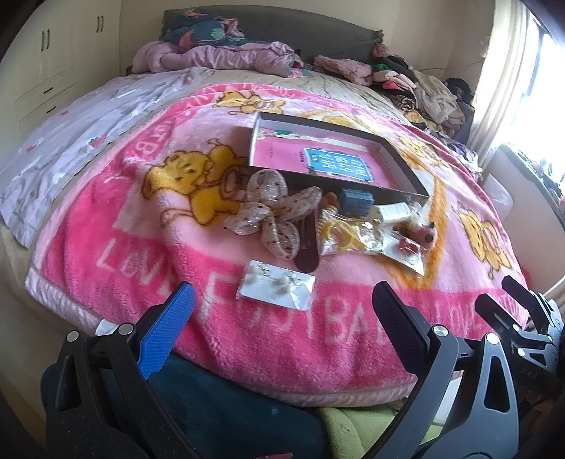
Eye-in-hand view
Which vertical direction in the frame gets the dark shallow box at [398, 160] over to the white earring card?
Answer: down
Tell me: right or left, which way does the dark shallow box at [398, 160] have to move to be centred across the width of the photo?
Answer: left
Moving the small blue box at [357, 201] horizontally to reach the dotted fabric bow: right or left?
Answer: left
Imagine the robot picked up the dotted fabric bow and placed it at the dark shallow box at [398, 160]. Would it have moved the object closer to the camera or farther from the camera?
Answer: farther
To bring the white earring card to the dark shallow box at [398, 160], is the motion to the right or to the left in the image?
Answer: right
